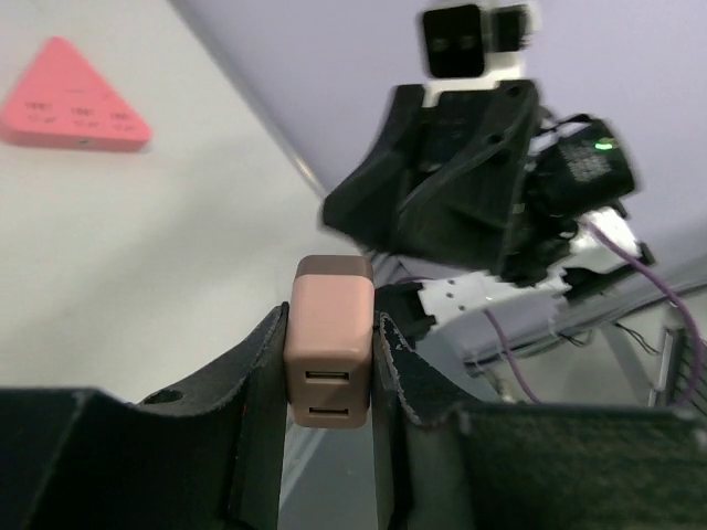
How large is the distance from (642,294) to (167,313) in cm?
69.5

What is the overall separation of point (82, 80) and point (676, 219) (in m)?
0.841

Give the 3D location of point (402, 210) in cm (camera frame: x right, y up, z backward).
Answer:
(2.0, 2.3, -17.5)

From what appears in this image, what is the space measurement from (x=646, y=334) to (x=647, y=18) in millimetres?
497

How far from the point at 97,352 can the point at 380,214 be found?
317 millimetres

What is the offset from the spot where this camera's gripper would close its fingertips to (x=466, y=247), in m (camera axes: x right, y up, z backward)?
(0.063, 0.028, -0.065)

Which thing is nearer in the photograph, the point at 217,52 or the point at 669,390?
the point at 669,390

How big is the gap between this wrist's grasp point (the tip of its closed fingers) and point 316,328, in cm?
2.3

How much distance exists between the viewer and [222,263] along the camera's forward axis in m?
0.549

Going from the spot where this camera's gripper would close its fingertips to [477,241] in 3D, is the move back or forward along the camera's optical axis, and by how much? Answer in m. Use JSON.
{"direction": "forward", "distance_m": 0.071}

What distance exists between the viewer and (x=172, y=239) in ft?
1.675

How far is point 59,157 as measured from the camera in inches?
17.87

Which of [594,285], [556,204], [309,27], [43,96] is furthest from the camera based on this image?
[309,27]

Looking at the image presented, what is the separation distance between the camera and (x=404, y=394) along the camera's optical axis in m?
0.078

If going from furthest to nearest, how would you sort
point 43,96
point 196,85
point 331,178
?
point 331,178
point 196,85
point 43,96

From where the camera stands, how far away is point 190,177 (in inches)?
22.73

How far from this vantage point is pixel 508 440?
3.2cm

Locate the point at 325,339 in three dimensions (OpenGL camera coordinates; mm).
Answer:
(-8, -20, -124)

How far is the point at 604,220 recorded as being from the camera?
0.456 m

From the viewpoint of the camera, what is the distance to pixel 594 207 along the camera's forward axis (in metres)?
0.278

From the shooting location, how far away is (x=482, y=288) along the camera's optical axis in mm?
538

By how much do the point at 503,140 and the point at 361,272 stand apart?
0.376 feet

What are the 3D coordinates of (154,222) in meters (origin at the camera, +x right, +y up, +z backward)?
(-0.231, 0.053, -0.502)

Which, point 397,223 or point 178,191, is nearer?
point 397,223

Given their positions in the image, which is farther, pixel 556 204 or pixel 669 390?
pixel 669 390

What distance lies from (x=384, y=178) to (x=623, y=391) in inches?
36.88

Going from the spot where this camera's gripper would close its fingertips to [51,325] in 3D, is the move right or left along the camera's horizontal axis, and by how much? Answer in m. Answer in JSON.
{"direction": "left", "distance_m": 0.259}
